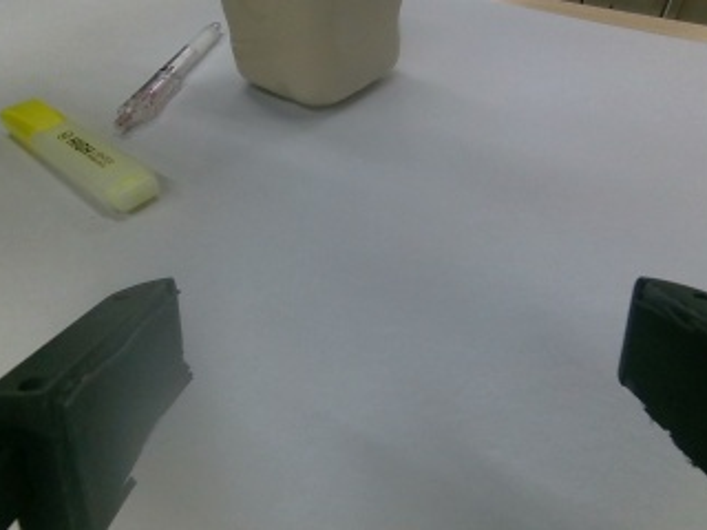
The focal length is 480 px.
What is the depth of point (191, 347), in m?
0.160
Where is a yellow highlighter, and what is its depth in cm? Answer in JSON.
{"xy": [78, 155], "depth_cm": 22.0}
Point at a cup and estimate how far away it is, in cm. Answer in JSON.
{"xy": [314, 43], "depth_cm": 23.7}
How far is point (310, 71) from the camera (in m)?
0.248
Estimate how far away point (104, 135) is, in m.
0.257
